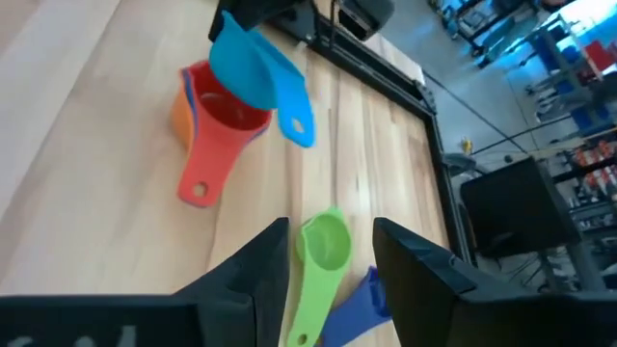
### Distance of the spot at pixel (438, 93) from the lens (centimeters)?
300 centimeters.

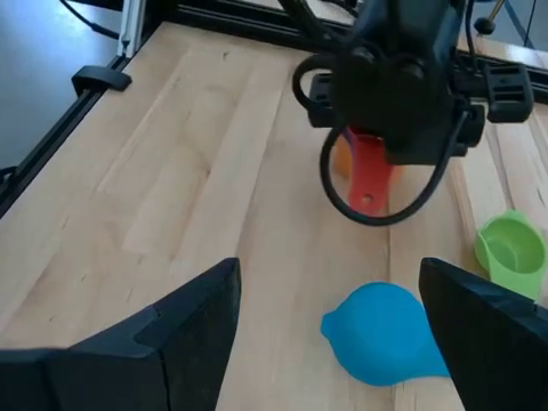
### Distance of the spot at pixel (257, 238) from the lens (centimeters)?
34 centimeters.

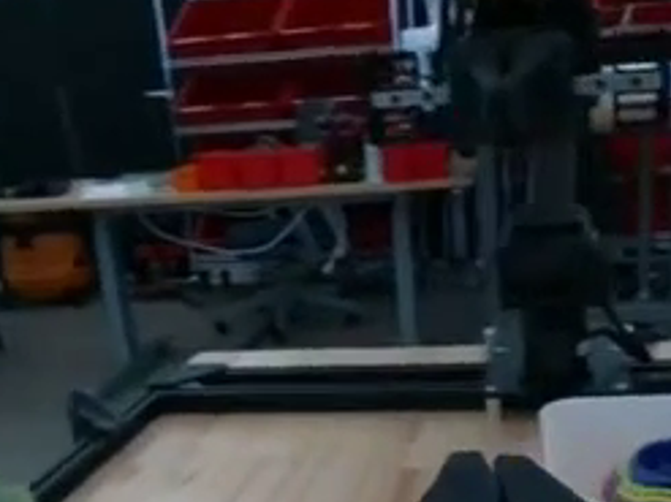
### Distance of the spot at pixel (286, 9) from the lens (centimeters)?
378 centimeters.

